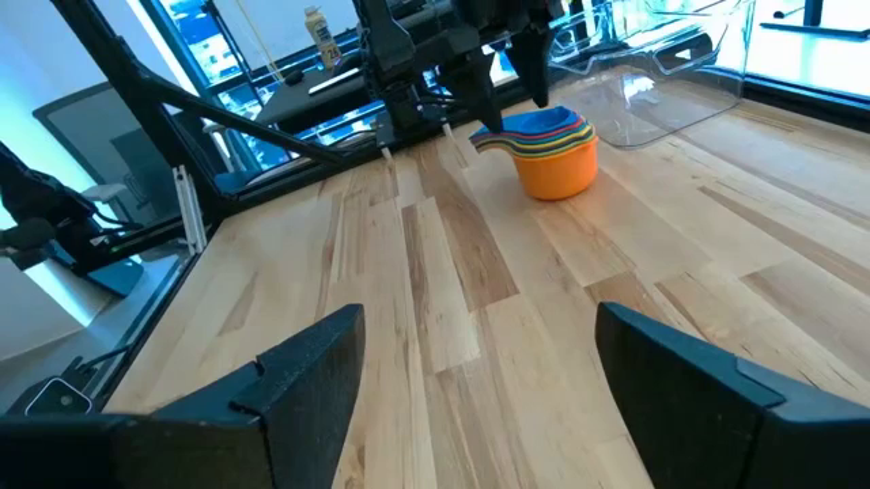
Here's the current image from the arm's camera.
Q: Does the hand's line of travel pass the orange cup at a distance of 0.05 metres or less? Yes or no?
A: no
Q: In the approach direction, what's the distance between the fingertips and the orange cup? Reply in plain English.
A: About 0.322 metres along the axis.
